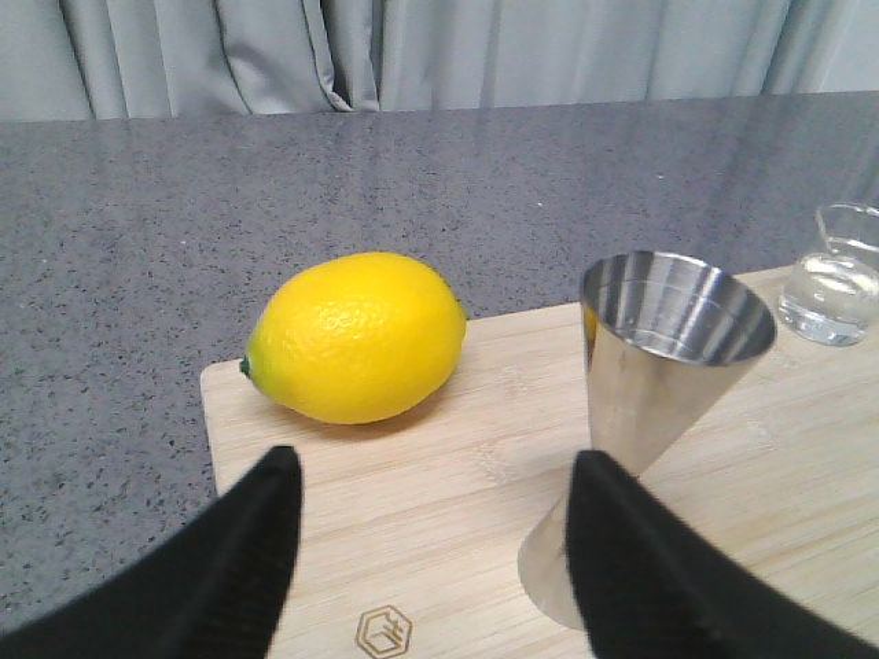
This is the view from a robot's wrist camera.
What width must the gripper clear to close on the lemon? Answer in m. approximately 0.074 m
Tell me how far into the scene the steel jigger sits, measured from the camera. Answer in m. approximately 0.183 m
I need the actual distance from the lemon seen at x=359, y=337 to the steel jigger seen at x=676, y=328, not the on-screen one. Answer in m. approximately 0.111 m
